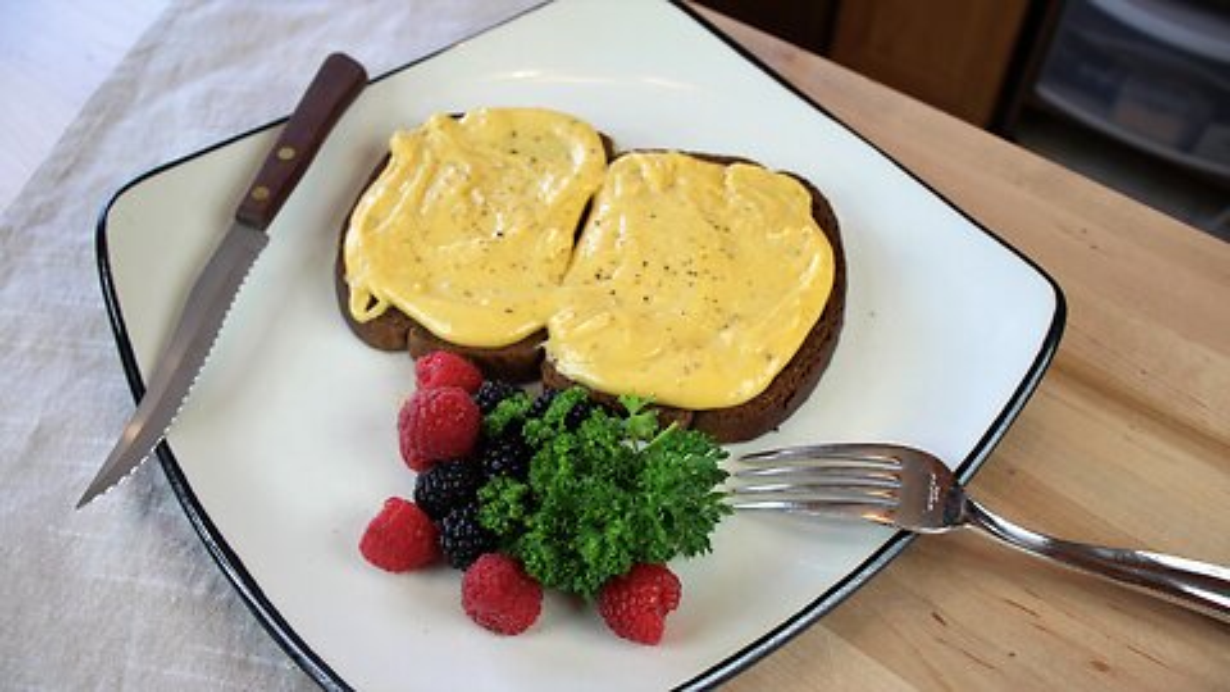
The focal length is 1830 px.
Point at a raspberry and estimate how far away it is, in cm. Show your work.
Location: (436, 426)
Opposite edges: (403, 452), (472, 401)
Size in the image = sqrt((472 - 403)^2 + (452 - 401)^2) = 86 px
Physical size: about 2.9 cm
Depth = focal length * physical size / size in the image = 1830 * 2.9 / 86 = 61.7 cm
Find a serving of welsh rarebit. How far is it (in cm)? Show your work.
Location: (600, 267)
Opposite edges: (354, 216), (841, 319)
Size in the image = sqrt((841 - 354)^2 + (319 - 216)^2) = 498 px
Physical size: about 18.6 cm
Depth = focal length * physical size / size in the image = 1830 * 18.6 / 498 = 68.3 cm
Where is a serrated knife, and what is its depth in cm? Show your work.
Location: (231, 265)
Opposite edges: (83, 506), (344, 55)
Size in the image = sqrt((344 - 83)^2 + (506 - 55)^2) = 521 px
Physical size: about 19.6 cm
Depth = focal length * physical size / size in the image = 1830 * 19.6 / 521 = 68.8 cm
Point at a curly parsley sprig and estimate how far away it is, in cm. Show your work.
Location: (603, 493)
Opposite edges: (480, 498), (723, 477)
Size in the image = sqrt((723 - 480)^2 + (498 - 477)^2) = 244 px
Physical size: about 7.8 cm
Depth = focal length * physical size / size in the image = 1830 * 7.8 / 244 = 58.5 cm
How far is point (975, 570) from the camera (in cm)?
62.8
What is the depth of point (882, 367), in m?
0.680
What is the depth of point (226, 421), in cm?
65.4
